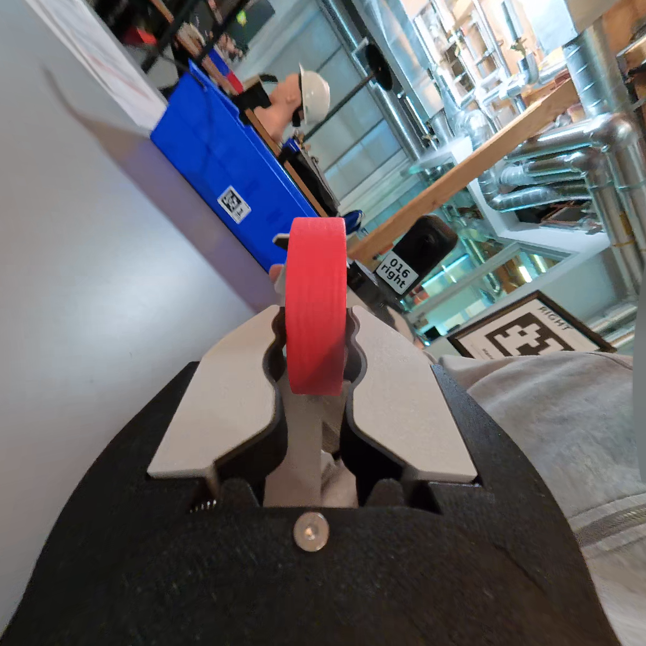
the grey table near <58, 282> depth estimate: 6 in
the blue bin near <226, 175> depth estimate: 16 in
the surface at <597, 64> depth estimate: 78 in
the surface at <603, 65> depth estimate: 78 in
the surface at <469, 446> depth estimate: 3 in
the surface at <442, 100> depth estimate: 163 in
